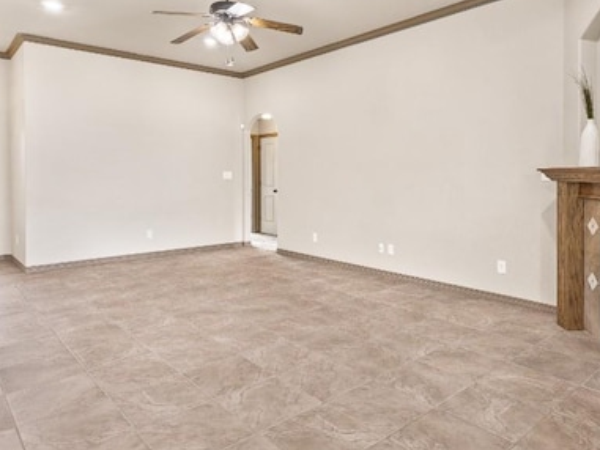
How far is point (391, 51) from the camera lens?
5.47 m

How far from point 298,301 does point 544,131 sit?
9.42 ft

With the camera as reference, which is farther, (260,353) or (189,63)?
(189,63)

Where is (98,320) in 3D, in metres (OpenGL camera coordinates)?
(-1.78, -0.83, -4.26)

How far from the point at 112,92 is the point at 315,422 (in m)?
5.80

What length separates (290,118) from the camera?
7163mm

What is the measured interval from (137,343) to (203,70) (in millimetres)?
5205

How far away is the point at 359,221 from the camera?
6.14m

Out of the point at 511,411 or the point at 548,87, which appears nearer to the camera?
the point at 511,411

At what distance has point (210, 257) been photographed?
731cm

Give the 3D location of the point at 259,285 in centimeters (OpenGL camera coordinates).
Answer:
(-47, -69, -550)

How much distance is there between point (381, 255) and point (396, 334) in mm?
2155

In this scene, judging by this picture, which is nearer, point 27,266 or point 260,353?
point 260,353

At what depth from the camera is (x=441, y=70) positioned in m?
4.93

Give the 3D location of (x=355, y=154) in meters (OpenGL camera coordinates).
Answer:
(0.74, 0.95, -6.12)

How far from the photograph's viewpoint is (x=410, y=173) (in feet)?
17.7

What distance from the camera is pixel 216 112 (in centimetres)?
775

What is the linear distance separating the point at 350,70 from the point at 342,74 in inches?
6.3

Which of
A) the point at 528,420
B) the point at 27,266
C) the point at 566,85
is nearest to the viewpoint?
the point at 528,420

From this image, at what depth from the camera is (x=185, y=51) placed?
660cm

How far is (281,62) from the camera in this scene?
23.4ft

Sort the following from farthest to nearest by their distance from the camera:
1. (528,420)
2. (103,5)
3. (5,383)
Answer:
(103,5)
(5,383)
(528,420)

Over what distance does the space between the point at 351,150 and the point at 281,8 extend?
207 centimetres
